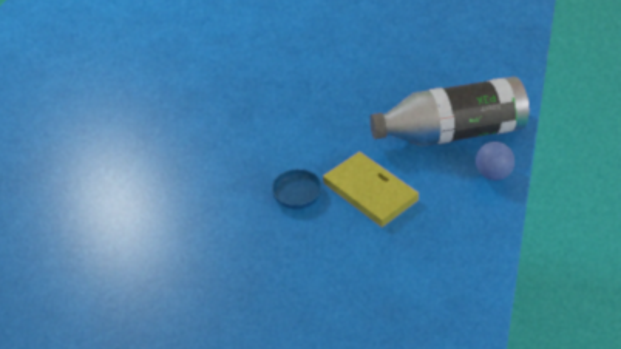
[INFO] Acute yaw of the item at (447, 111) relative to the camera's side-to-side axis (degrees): 11
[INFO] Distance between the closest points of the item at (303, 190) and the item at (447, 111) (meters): 0.083
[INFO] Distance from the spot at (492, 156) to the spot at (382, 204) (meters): 0.133
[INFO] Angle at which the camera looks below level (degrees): 45
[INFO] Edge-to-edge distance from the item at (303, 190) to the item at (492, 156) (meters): 0.175
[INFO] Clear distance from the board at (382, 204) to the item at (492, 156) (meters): 0.075
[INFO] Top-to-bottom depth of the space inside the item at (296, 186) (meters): 0.009
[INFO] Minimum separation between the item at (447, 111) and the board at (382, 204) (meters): 0.022
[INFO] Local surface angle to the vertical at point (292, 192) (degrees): 89
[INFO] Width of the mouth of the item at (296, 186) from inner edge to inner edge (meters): 0.053
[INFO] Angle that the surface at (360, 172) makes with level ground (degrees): 0
